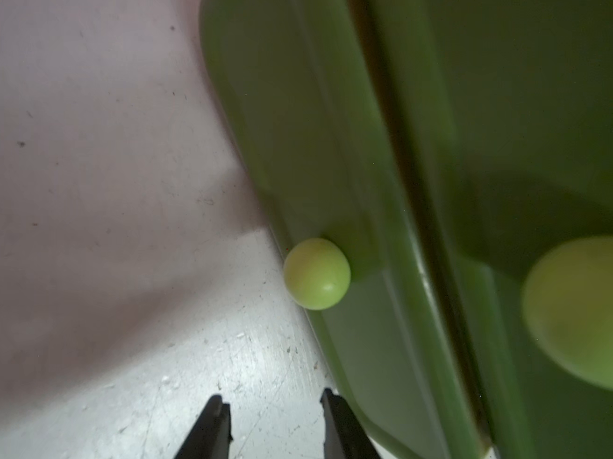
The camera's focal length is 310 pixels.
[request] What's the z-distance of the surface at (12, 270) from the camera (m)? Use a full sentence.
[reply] Relative to the camera, the surface at (12, 270) sits at a depth of 0.09 m.
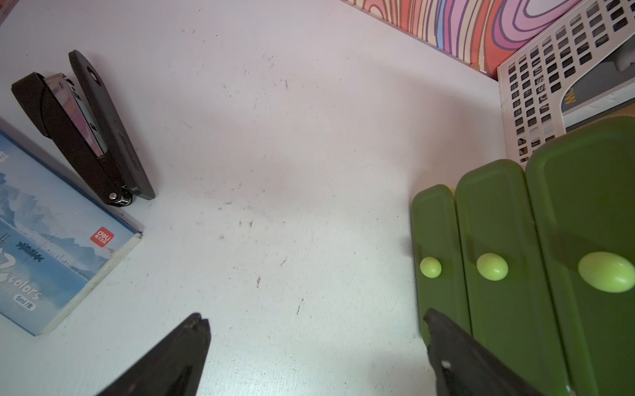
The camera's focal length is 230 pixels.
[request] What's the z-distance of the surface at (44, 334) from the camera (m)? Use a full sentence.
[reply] Relative to the camera, the surface at (44, 334) sits at a depth of 0.20 m.
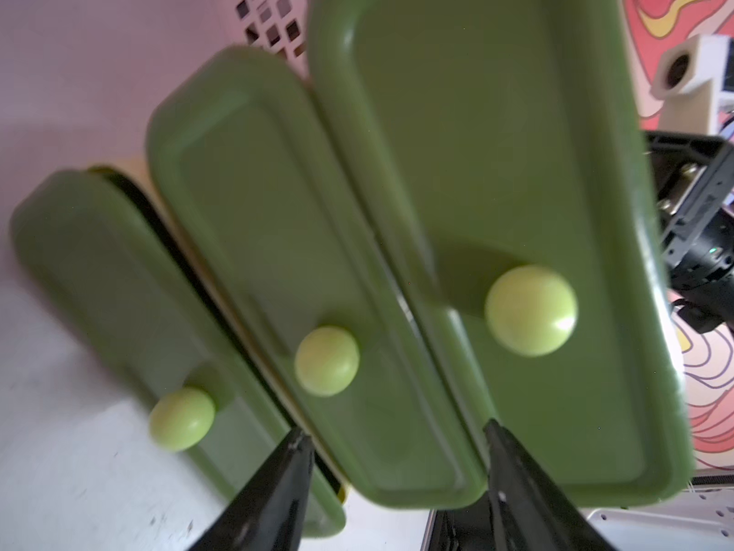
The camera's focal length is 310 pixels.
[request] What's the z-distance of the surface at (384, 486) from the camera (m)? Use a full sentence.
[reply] Relative to the camera, the surface at (384, 486) sits at a depth of 0.15 m.
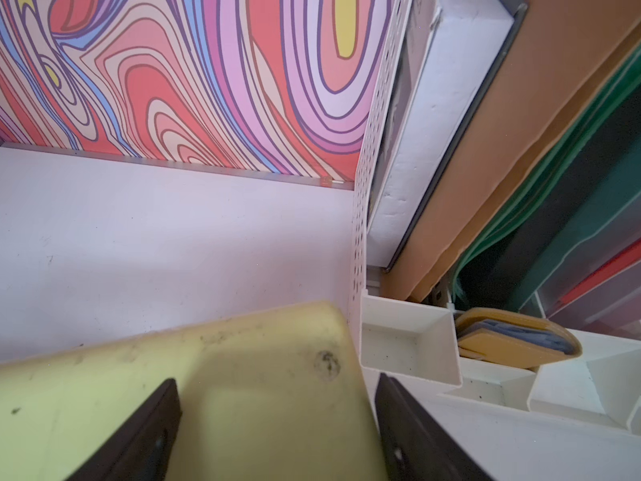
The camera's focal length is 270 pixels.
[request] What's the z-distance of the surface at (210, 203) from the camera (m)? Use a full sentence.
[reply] Relative to the camera, the surface at (210, 203) sits at a depth of 0.44 m.
